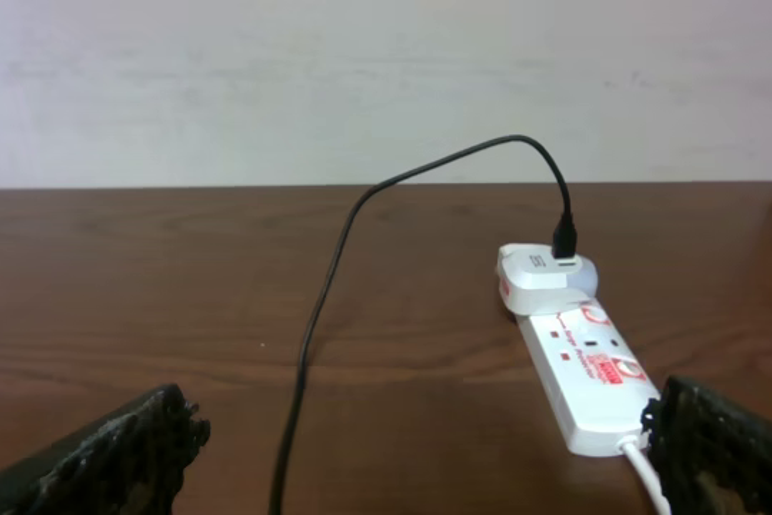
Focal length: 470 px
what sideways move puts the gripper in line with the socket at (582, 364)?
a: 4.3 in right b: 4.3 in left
a
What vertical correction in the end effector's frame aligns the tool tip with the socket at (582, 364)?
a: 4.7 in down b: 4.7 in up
a
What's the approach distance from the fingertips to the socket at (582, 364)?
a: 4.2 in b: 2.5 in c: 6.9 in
c
